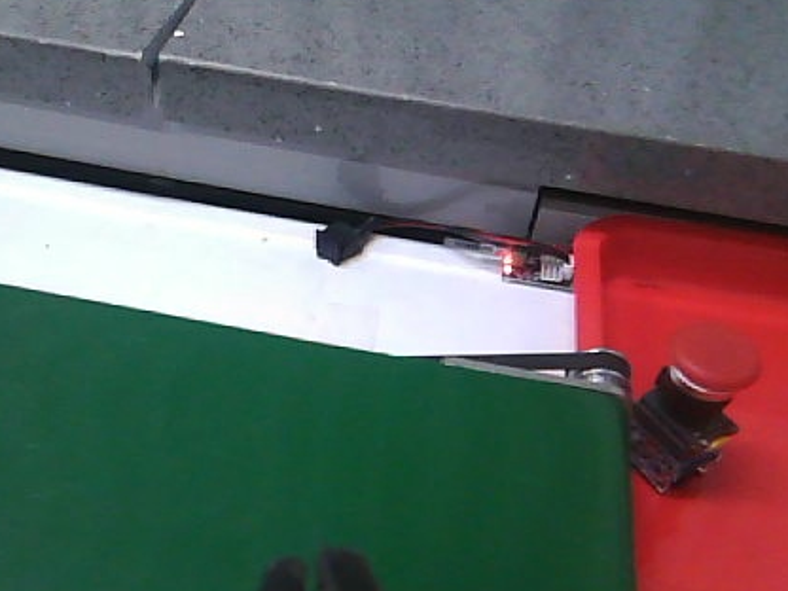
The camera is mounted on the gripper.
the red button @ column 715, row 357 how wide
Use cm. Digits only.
3.4
